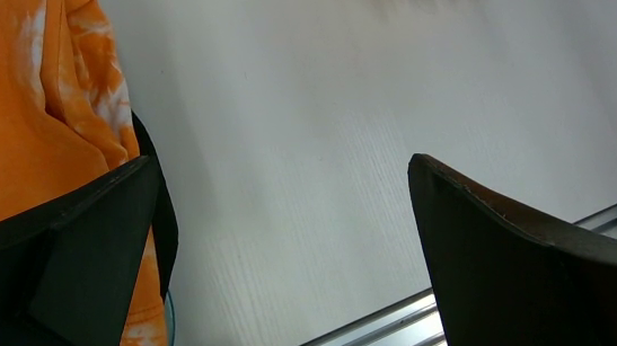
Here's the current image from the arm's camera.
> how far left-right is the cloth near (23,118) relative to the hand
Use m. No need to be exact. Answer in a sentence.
The left-right offset of the cloth near (23,118) with respect to the end effector is 0.17m to the left.
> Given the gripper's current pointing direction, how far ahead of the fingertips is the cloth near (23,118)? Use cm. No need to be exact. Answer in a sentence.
Ignoring sideways offset, the cloth near (23,118) is ahead of the fingertips along the approach axis by 10cm.
